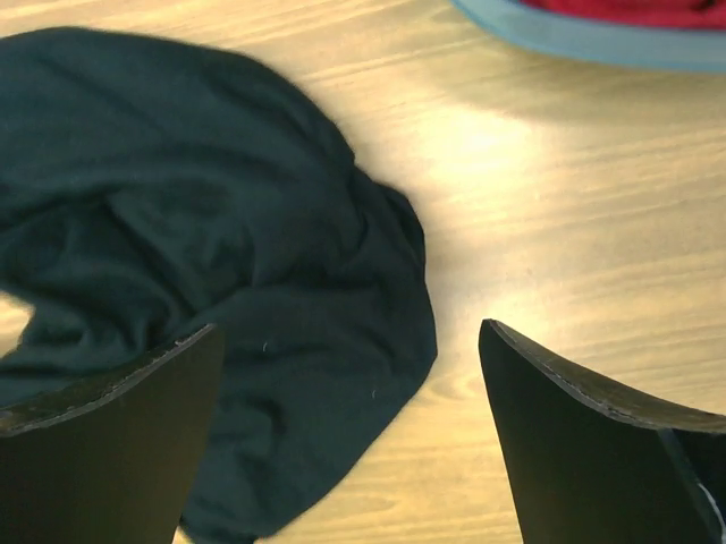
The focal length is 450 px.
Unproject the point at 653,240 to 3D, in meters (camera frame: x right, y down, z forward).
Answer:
(0.163, -0.019, 0.250)

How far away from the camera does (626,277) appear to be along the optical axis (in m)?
0.255

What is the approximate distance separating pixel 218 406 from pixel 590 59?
10.82 inches

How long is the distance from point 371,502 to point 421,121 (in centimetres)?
24.3

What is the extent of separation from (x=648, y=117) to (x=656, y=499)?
24.0 cm

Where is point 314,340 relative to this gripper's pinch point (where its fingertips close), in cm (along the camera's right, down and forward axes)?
(-2.6, 2.1, 12.6)

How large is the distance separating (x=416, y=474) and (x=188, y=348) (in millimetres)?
217

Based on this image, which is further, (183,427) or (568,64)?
(568,64)

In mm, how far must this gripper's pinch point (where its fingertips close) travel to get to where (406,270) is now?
119

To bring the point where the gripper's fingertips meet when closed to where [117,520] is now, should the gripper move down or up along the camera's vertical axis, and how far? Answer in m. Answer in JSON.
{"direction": "down", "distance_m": 0.029}

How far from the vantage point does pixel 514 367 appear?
0.115 meters

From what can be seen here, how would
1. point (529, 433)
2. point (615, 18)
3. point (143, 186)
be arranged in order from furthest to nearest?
point (143, 186), point (615, 18), point (529, 433)

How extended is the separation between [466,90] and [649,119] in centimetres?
9.9

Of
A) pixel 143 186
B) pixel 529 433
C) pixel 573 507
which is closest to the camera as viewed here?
pixel 573 507

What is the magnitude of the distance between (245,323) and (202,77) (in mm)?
145

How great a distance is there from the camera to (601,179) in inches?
9.70

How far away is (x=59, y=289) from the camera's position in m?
0.282

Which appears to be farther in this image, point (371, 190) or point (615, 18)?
point (371, 190)

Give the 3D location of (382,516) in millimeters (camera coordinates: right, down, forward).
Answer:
(12, 161, 297)

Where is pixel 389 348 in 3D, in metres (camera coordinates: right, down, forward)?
(0.015, 0.044, 0.270)

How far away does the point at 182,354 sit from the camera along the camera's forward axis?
117 millimetres

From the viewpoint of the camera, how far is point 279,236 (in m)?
0.264

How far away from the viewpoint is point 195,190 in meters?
0.264

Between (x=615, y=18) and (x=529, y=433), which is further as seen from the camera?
(x=615, y=18)

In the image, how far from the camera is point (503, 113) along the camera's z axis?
24.4 centimetres

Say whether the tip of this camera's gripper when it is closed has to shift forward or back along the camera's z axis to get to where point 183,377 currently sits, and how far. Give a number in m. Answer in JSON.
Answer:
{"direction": "back", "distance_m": 0.032}

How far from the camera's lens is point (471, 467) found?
0.285m
